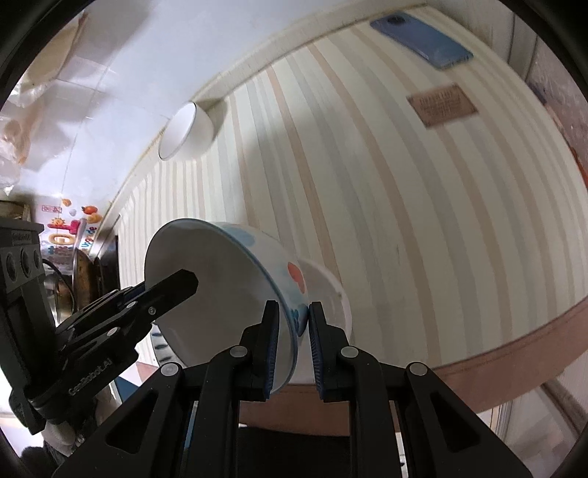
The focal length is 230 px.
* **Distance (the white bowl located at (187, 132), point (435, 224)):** 33.9 cm
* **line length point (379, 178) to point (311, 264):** 11.0 cm
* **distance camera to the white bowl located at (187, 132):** 28.0 cm
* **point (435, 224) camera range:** 17.2 cm
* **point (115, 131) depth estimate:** 31.0 cm
